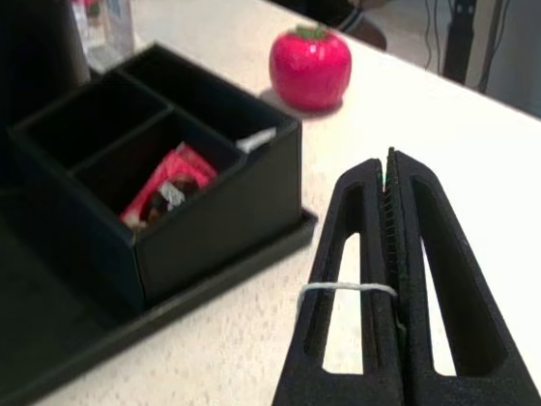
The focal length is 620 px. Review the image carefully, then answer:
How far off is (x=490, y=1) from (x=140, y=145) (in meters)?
1.54

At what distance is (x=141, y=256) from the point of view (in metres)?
0.34

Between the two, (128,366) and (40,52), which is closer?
(128,366)

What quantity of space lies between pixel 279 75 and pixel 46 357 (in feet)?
1.04

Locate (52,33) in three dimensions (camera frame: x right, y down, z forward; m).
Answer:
(-0.148, -0.118, 0.446)

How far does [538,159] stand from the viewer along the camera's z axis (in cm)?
49.4

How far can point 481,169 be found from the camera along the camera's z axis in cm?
48.4

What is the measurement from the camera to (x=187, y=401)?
12.72 inches

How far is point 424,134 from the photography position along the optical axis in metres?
0.53

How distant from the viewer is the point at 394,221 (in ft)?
0.34

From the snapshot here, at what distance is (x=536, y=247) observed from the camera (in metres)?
0.40

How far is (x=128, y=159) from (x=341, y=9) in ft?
3.60

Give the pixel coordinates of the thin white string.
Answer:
(341,286)

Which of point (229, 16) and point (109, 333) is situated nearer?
point (109, 333)

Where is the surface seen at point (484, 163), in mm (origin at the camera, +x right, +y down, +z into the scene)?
(176, -32, 492)

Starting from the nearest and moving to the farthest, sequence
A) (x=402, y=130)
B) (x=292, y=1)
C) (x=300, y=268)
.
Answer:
(x=300, y=268), (x=402, y=130), (x=292, y=1)

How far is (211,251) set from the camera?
37.1 cm

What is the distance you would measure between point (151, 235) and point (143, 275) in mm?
25
